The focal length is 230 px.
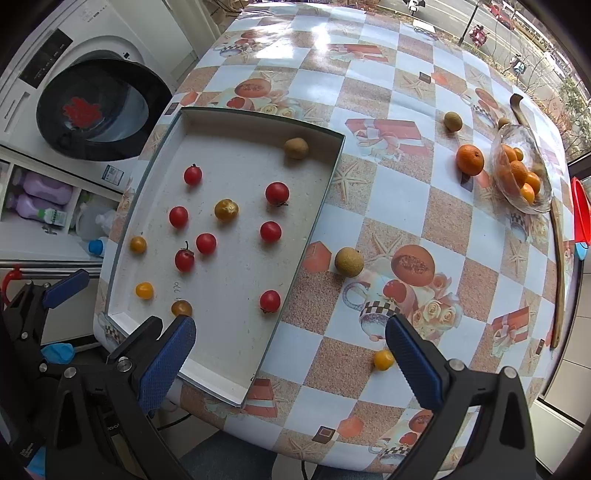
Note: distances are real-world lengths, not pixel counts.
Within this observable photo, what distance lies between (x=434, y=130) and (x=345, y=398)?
1.108ft

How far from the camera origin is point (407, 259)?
21.1 cm

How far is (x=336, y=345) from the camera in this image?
214mm

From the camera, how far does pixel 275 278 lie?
0.729 feet

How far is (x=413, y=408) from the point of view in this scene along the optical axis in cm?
19.3

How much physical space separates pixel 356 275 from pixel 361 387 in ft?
0.412

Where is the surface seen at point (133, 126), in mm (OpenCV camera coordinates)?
(-533, -431, 551)

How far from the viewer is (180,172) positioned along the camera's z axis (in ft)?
0.812

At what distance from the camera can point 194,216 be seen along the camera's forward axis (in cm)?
23.8

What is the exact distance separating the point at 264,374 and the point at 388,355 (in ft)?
0.430

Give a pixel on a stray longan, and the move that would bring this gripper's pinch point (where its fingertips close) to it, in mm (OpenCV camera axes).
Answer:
(348, 261), offset (51, -28, 67)

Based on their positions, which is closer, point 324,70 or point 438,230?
point 438,230

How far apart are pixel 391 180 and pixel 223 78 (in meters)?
0.283

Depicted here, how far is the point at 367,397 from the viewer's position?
0.203 metres

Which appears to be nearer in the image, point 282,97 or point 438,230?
point 438,230

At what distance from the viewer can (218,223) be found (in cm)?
23.3

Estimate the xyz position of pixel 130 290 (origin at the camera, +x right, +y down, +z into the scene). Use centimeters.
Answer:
(-21.2, 5.1, 24.5)
